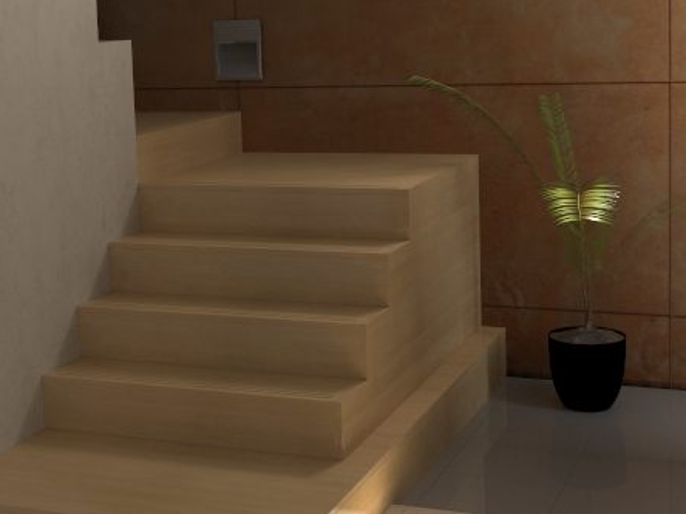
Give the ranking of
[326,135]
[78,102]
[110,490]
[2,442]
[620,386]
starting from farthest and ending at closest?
[326,135]
[620,386]
[78,102]
[2,442]
[110,490]

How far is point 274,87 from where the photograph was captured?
5.92 meters

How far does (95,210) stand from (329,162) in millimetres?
1136

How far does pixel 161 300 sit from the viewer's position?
477 cm

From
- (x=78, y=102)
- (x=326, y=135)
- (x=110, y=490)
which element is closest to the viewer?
(x=110, y=490)

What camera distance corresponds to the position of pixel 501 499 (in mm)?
4460

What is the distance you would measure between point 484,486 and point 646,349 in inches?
52.8

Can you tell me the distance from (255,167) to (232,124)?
504 millimetres

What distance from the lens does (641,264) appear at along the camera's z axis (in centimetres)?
556

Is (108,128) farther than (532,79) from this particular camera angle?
No

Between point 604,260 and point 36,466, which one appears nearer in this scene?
point 36,466

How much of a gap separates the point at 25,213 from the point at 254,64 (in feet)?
6.02

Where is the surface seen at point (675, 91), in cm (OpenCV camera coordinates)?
(127, -64, 539)

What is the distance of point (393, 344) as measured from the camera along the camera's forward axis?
4.65 m

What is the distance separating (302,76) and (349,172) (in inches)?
31.1

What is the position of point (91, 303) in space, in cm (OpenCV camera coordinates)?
(-88, 16, 474)

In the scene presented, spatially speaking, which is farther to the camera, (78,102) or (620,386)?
(620,386)

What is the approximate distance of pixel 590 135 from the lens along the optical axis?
5527 millimetres

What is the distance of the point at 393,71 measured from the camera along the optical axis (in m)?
5.74

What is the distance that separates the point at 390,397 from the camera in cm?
463

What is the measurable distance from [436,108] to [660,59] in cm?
90

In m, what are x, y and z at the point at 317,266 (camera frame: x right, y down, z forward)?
(-0.09, 0.03, 4.65)

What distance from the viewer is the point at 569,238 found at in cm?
563
